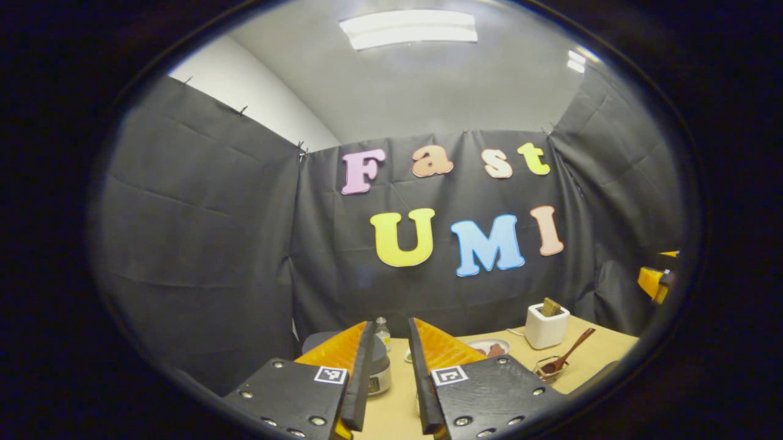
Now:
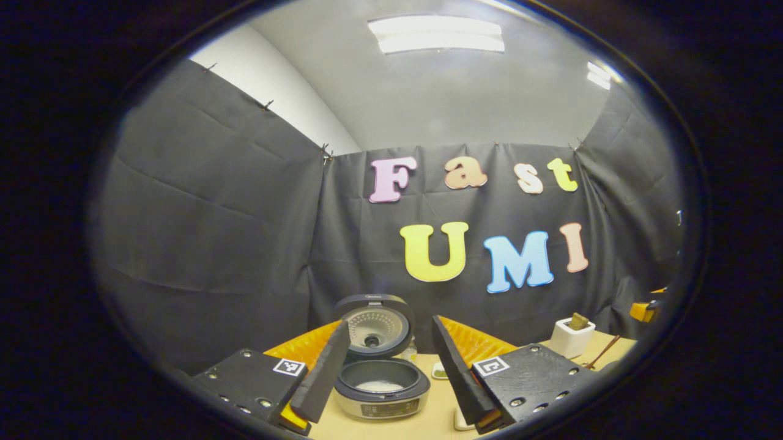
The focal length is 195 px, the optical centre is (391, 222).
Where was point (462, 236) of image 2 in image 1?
[428, 221]
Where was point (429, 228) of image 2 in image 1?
[397, 216]
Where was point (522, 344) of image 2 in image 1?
[498, 327]
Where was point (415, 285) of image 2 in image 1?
[387, 271]
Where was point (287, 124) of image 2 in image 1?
[262, 127]
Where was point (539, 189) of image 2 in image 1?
[508, 174]
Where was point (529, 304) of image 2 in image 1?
[501, 287]
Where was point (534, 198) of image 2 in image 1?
[502, 182]
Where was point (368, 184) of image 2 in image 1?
[340, 178]
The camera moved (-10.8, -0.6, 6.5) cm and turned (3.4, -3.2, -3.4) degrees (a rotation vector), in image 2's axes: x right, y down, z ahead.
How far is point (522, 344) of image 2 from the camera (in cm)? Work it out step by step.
Same point in image 1: (498, 327)
Lens distortion: too large to triangulate
Depth by eye ≈ 66.2 cm
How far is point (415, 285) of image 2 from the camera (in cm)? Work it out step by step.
Same point in image 1: (387, 271)
Lens distortion: too large to triangulate
Depth by eye ≈ 92.0 cm
